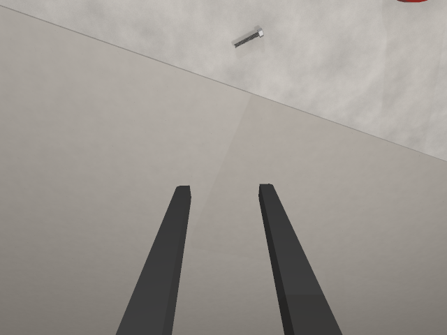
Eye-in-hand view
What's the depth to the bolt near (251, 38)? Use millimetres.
Somewhere near 304 mm.

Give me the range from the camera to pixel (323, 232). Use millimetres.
1703 mm, roughly.

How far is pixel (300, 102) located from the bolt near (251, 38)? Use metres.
Somewhere around 0.127 m.

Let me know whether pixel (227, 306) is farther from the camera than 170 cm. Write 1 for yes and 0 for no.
1

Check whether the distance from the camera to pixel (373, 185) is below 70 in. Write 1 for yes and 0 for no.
1

